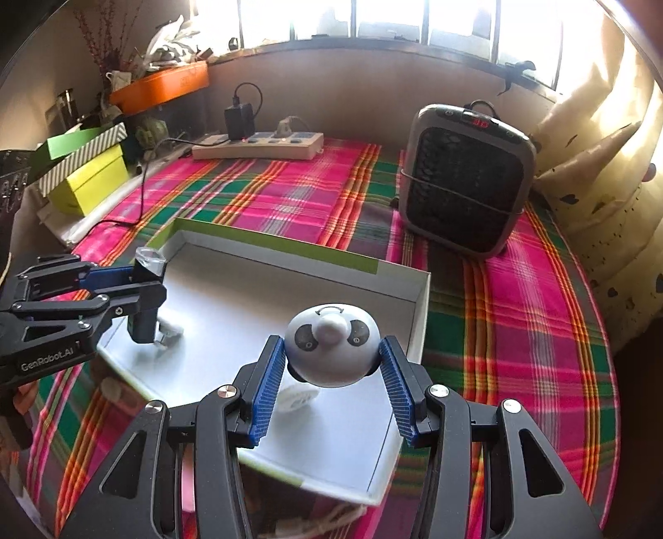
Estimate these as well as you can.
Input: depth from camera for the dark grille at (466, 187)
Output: roughly 7 inches
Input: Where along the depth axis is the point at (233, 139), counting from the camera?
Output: roughly 16 inches
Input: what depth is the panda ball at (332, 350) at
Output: roughly 4 inches
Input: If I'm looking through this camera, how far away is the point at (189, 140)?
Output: roughly 20 inches
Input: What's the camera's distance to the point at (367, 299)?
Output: roughly 8 inches
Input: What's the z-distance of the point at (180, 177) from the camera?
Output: roughly 14 inches
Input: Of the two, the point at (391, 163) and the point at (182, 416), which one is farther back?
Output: the point at (391, 163)
